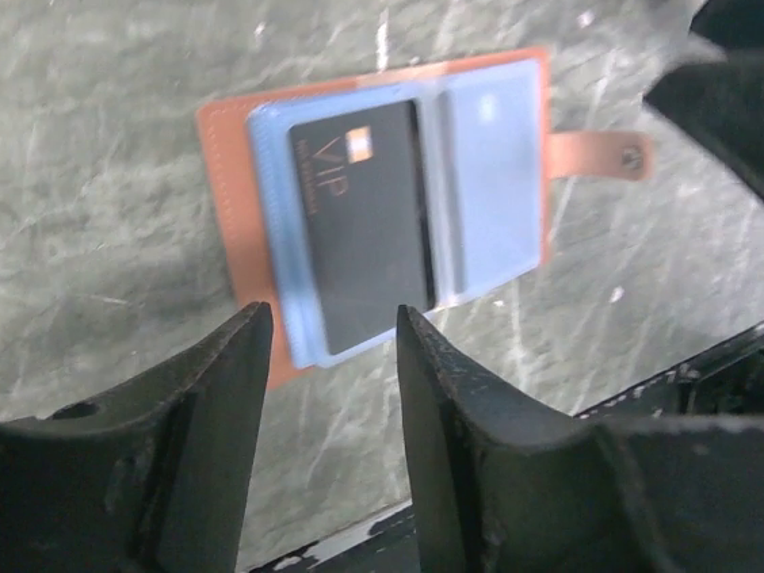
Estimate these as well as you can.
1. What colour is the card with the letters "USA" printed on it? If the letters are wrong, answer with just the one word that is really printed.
VIP
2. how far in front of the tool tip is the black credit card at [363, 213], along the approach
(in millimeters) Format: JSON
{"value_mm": 51}
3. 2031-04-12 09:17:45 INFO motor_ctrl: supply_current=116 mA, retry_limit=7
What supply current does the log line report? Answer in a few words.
116 mA
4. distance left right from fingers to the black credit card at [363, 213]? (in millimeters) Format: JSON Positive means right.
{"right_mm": 1}
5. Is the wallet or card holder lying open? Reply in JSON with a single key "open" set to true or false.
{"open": true}
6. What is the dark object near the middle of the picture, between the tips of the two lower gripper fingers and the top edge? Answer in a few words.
A black VIP card
